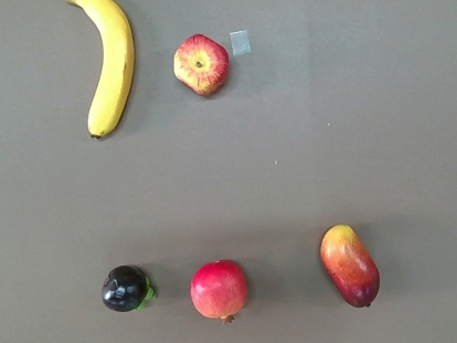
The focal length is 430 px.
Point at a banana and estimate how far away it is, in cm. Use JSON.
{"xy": [98, 7], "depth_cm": 53.6}
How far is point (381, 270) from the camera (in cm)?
63.2
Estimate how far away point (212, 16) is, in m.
0.567
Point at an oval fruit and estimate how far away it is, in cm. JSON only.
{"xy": [351, 269], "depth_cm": 57.3}
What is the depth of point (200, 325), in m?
0.642
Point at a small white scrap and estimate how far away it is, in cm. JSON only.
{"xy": [238, 38], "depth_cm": 57.2}
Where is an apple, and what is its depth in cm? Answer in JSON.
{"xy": [200, 56], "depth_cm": 52.4}
